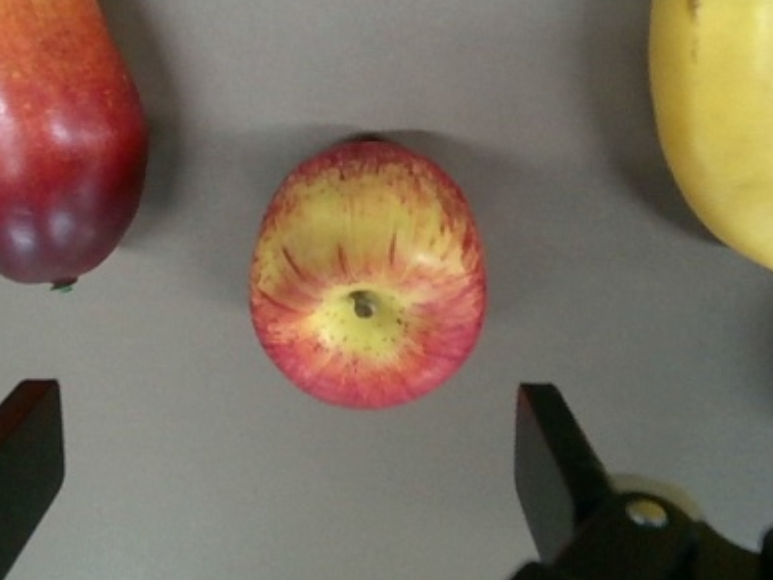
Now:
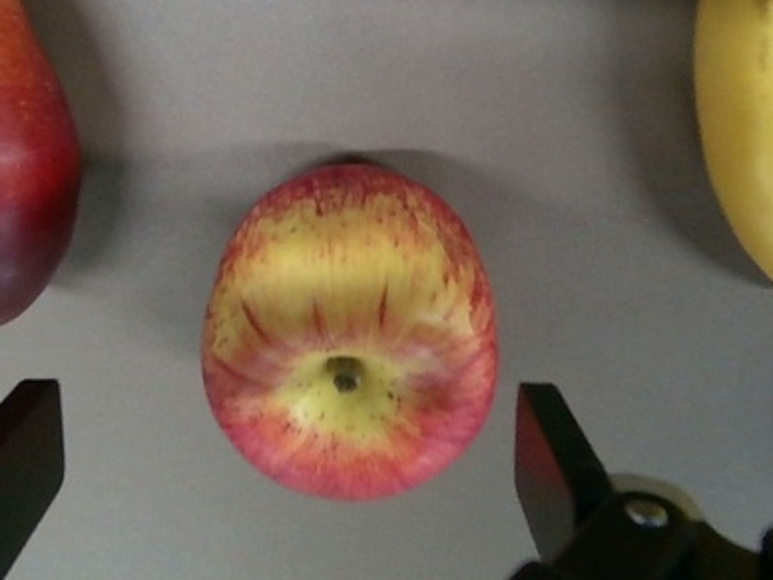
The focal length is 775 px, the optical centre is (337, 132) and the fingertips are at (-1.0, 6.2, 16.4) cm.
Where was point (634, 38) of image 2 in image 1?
[601, 31]
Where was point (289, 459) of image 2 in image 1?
[319, 373]
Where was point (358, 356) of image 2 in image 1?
[373, 289]
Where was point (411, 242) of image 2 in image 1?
[415, 200]
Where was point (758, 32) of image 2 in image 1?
[690, 32]
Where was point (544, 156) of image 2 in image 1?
[527, 132]
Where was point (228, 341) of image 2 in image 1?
[271, 278]
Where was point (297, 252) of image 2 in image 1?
[325, 207]
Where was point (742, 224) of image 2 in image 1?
[686, 187]
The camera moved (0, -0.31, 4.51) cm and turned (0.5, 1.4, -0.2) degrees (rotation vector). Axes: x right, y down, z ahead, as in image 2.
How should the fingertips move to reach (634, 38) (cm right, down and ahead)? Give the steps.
Match in image 1: (601, 31)
Lens distortion: small
Without the rotation = (601, 31) rotated by (-0.5, -1.4, 0.2) degrees = (580, 40)
Shift in x = 580 - 634 = -54 px
Pixels from centre = 580 - 337 = 243 px
Depth = (focal length * move right - pixels from centre * move ahead) / shift = (775 * 0 - 243 * 4.51) / (-54) = (0 - 1095.93) / (-54) = -1095.93 / (-54) = 20.3 cm
Right of the camera = (x - centre x) * depth / focal length = (634 - 337) * 20.3 / 775 = 7.8 cm
Down from the camera = (y - centre y) * depth / focal length = (38 - 132) * 20.3 / 775 = -2.5 cm
From the fingertips = (right, down, depth) - fingertips = (7.8, -2.5, 20.3) - (-1.0, 6.2, 16.4) = (8.8, -8.7, 3.9) cm
Between the fingers? no
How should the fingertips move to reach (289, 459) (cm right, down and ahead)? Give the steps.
Match in image 1: (319, 373)
Lens distortion: small
Without the rotation = (319, 373) rotated by (-0.5, -1.4, 0.2) degrees = (299, 381)
Shift in y = 381 - 459 = -78 px
Pixels from centre = 381 - 132 = 249 px
Depth = (focal length * move down - pixels from centre * move ahead) / shift = (775 * (-0.31) - 249 * 4.51) / (-78) = (-240.25 - 1122.99) / (-78) = -1363.24 / (-78) = 17.5 cm
Right of the camera = (x - centre x) * depth / focal length = (289 - 337) * 17.5 / 775 = -1.1 cm
Down from the camera = (y - centre y) * depth / focal length = (459 - 132) * 17.5 / 775 = 7.4 cm
From the fingertips = (right, down, depth) - fingertips = (-1.1, 7.4, 17.5) - (-1.0, 6.2, 16.4) = (-0.1, 1.2, 1.1) cm
Between the fingers? maybe
